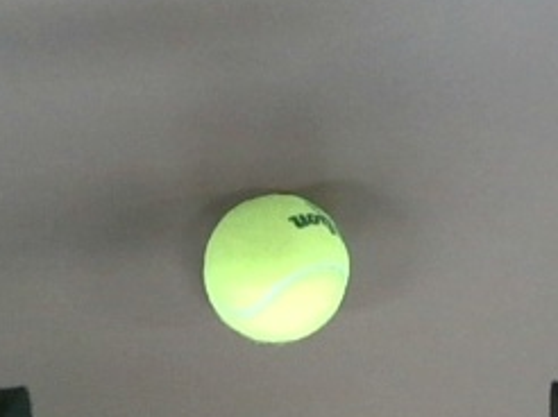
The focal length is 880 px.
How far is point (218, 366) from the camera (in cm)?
44.6
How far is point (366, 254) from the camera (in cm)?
43.9
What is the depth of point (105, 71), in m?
0.42
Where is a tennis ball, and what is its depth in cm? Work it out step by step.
Location: (277, 259)
Opposite edges: (276, 196), (276, 341)
Size in pixels = 341 - 196 = 145 px
Real size: about 6.3 cm
Depth = focal length * real size / size in pixels = 880 * 6.3 / 145 = 38.2 cm
